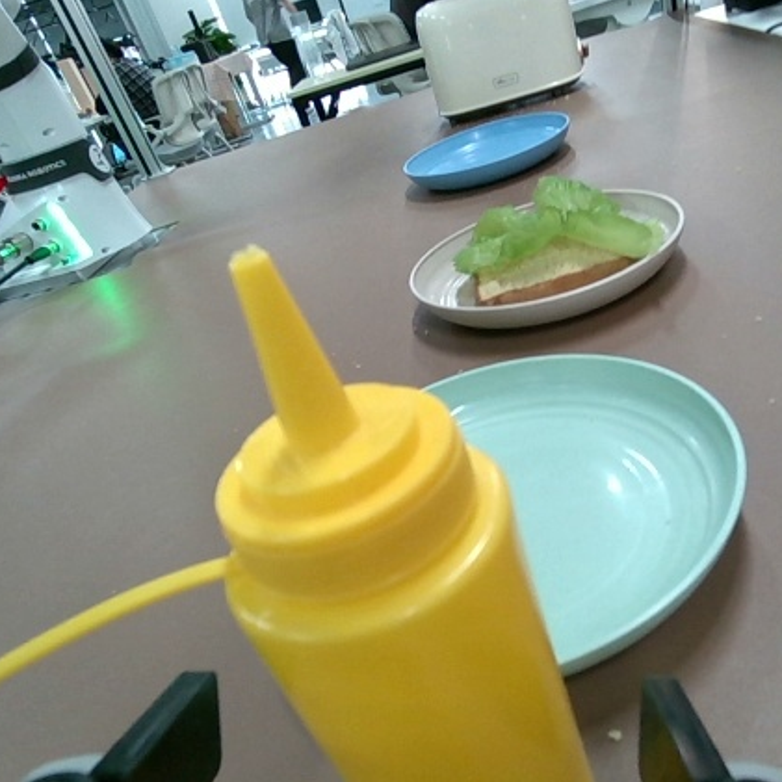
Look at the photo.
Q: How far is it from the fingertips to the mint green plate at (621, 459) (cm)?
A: 17.8 centimetres from the fingertips.
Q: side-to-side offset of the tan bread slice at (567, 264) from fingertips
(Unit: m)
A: 0.070 metres right, roughly.
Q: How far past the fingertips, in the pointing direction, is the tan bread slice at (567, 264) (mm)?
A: The tan bread slice at (567, 264) is 333 millimetres ahead.
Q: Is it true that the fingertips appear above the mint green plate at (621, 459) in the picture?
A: Nope.
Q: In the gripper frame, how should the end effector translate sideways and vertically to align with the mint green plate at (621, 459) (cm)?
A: The sideways and vertical offset from the gripper's axis to the mint green plate at (621, 459) is 7.3 centimetres right and 2.8 centimetres up.
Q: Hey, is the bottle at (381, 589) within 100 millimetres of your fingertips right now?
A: yep
